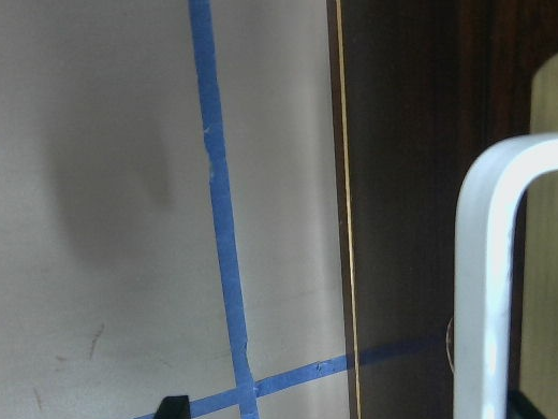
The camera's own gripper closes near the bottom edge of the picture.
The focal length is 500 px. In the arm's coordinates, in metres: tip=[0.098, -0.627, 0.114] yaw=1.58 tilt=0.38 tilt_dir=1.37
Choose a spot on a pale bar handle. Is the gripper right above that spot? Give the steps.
Pale bar handle: at (486, 321)
Where the gripper would land: (245, 296)
Gap right in the image ≈ 0.020 m
Gap up in the image ≈ 0.040 m, ignoring height (the point only appears below the landing spot because of the viewpoint)
Image right, in the arm's axes = (cos(yaw), sin(yaw)) = (cos(1.58), sin(1.58)) = (-0.009, 1.000)
Image up, in the arm's axes = (-sin(yaw), cos(yaw)) = (-1.000, -0.009)
Move = gap right * image right + gap up * image up = 0.020 * (-0.009, 1.000) + 0.040 * (-1.000, -0.009) = (-0.040, 0.020) m
Goal = tip + move = (0.098, -0.627) + (-0.040, 0.020) = (0.058, -0.607) m
Distance to move = sqrt((-0.040)^2 + 0.020^2) = 0.045 m
Lined up (within 0.02 m)? 0.045 >= 0.02, so no
